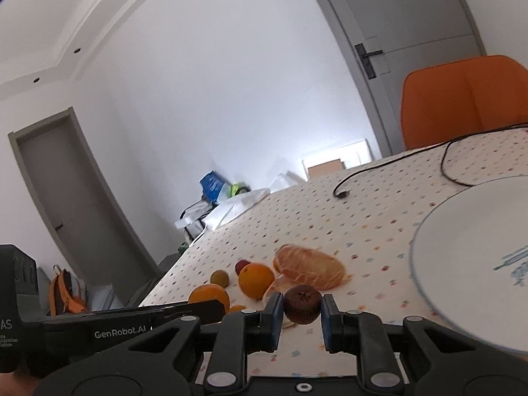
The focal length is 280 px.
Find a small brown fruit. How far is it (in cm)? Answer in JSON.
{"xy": [302, 304], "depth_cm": 12.4}
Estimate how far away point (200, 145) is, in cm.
197.8
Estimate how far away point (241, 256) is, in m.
0.422
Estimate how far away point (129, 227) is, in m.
2.455
